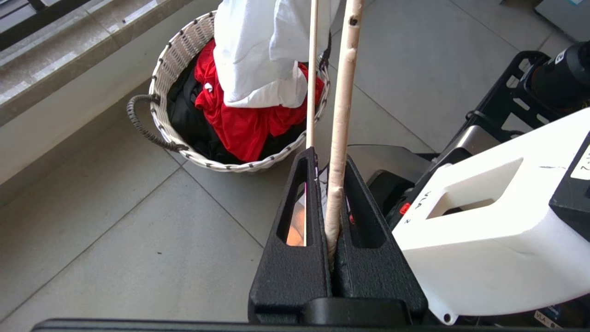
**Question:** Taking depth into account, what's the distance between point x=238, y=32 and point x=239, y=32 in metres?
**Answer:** 0.003

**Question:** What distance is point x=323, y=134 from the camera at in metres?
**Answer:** 0.966

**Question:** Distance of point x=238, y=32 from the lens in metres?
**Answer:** 0.470

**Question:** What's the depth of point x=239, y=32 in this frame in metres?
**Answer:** 0.468

